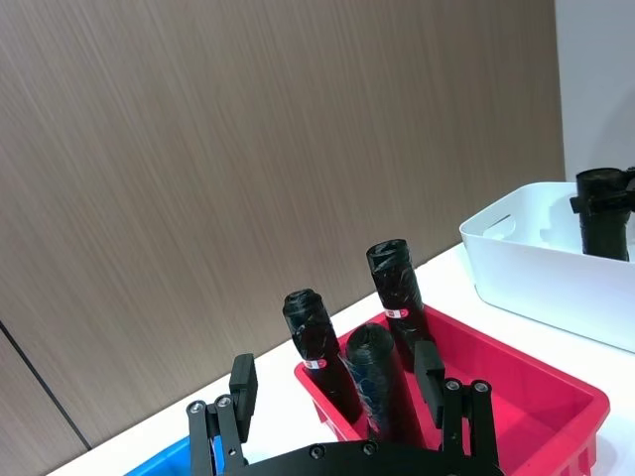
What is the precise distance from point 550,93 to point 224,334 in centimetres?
77.5

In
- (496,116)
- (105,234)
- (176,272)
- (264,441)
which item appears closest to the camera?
(264,441)

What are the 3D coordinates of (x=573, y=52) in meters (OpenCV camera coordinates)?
(0.491, -0.348, 0.747)

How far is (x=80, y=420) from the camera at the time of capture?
507mm

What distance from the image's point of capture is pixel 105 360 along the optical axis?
50.6 centimetres

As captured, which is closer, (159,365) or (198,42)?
(198,42)

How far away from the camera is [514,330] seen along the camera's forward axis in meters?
0.491

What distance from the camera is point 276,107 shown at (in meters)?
0.545

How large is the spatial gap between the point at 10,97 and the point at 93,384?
14.03 inches

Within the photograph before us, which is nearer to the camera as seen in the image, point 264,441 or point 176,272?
point 264,441

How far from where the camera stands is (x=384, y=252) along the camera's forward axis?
425 millimetres

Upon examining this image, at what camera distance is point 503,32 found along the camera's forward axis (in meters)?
0.701

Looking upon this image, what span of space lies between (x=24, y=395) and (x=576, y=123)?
1.030 m

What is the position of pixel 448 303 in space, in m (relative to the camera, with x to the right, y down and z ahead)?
(0.195, 0.108, 0.587)

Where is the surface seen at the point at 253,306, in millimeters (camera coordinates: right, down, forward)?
(-99, 112, 586)

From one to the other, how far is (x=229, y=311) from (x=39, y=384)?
0.802 feet

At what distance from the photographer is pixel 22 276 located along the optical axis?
0.449 m

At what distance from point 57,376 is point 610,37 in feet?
3.329

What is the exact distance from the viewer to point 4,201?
0.430 metres

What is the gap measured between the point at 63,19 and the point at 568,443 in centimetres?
61.2

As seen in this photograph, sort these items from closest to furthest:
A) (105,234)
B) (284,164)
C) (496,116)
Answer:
(105,234) → (284,164) → (496,116)

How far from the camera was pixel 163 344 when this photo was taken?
1.759 ft

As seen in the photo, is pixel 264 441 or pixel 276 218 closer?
pixel 264 441
